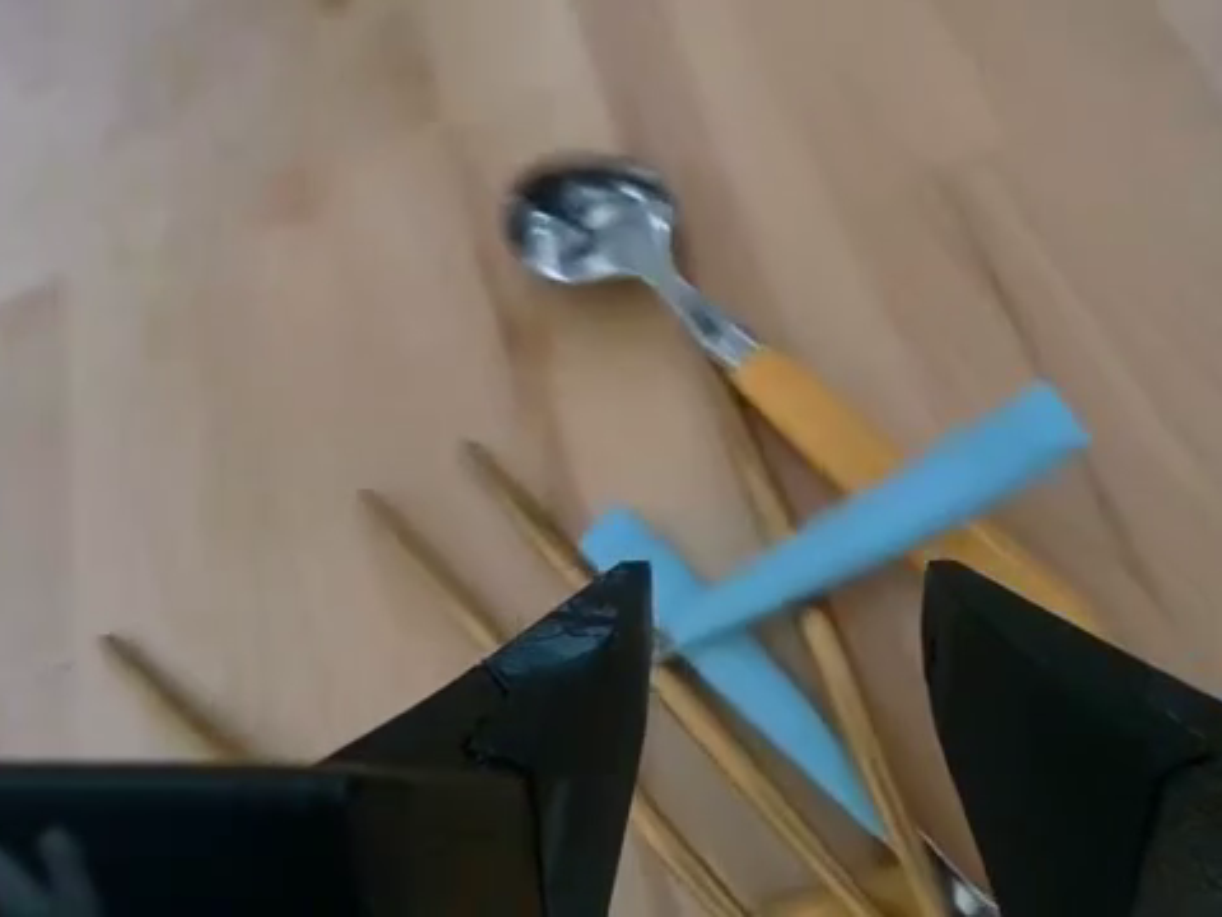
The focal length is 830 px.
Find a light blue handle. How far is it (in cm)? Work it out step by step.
Position in the image: (1001, 449)
Edges: (687, 649), (1068, 408)
Size in the image = sqrt((1068 - 687)^2 + (649 - 408)^2) = 451 px
True size: about 8.6 cm
Distance = focal length * true size / size in the image = 830 * 8.6 / 451 = 15.8 cm
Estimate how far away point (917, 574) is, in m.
0.17
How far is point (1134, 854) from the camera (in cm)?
6.2
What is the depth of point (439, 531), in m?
0.21
